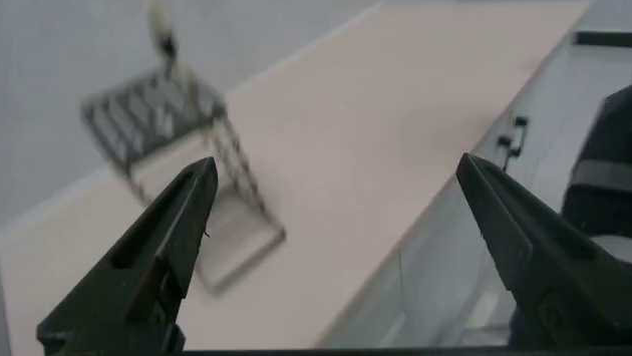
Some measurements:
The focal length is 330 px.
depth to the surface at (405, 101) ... 56.2 cm
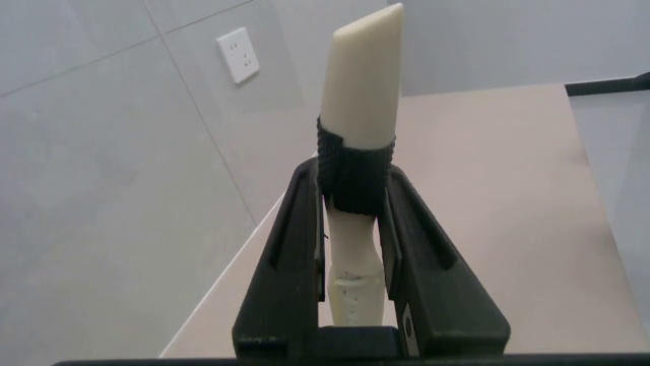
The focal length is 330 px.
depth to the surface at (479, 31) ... 194.2 cm
